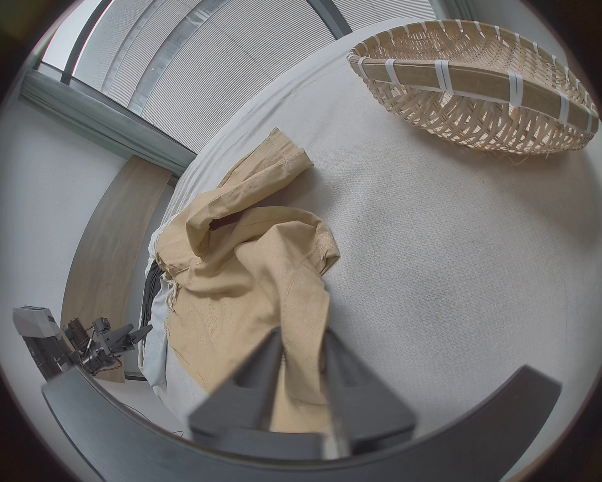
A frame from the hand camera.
Query: How far would I have to move to get from the surface at (310,192) to the surface at (362,226) in a straight line (millimetres)?
Result: Just about 72 mm.
Query: Give me the direct distance from the surface at (169,246) to the surface at (213,318). Measure in millimetres.
Result: That's roughly 198 mm.
Query: distance camera the surface at (310,192)
Measure in millimetres.
Result: Maybe 168 mm.
Query: Quick one: depth of the surface at (253,249) (millimetres)?
Result: The depth is 134 mm.
Query: Say how far the surface at (440,273) is from the surface at (409,131). Measure in millimetres.
Result: It comes to 129 mm.
Query: In terms of distance to the camera, which is greater: the surface at (169,246) or the surface at (409,131)?
Result: It would be the surface at (169,246).
Query: What is the depth value of the surface at (362,226) (millimetres)?
Result: The surface at (362,226) sits about 121 mm away.
Query: Between the surface at (213,318) and the surface at (440,273), which is at greater depth?
Result: The surface at (213,318) is more distant.
